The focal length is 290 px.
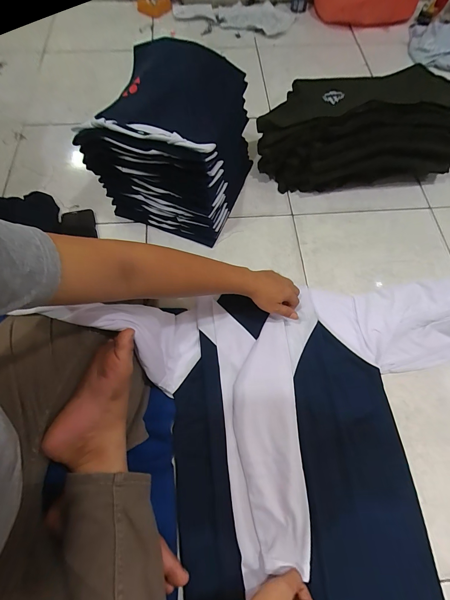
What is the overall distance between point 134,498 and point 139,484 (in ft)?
0.081

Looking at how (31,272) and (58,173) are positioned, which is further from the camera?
(58,173)

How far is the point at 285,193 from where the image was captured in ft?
2.794

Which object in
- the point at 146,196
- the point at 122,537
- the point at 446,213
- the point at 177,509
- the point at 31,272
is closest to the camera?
the point at 31,272

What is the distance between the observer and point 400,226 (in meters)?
0.816

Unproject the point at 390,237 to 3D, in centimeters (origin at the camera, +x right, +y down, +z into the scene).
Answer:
(45.7, -17.2, 79.2)

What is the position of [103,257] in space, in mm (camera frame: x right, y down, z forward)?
(-162, -57, 382)

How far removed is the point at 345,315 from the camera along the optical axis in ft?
2.246

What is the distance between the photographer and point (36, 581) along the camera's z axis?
1.248 feet

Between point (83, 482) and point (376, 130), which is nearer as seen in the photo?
point (83, 482)

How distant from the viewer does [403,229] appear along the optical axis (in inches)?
31.83

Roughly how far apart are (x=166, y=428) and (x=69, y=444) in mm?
183

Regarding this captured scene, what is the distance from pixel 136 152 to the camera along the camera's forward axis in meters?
0.585

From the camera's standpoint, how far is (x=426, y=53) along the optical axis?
1193 millimetres

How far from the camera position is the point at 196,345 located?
645 mm

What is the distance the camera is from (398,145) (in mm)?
782

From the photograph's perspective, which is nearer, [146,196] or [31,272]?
[31,272]

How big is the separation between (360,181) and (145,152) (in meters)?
0.612

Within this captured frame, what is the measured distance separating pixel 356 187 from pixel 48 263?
83.3 centimetres

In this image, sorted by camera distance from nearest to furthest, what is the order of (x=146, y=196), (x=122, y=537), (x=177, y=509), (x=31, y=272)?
1. (x=31, y=272)
2. (x=122, y=537)
3. (x=177, y=509)
4. (x=146, y=196)

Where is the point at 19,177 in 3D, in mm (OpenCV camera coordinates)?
(-646, -384, 900)

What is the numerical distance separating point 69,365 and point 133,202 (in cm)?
45.3

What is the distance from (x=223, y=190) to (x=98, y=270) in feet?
1.579
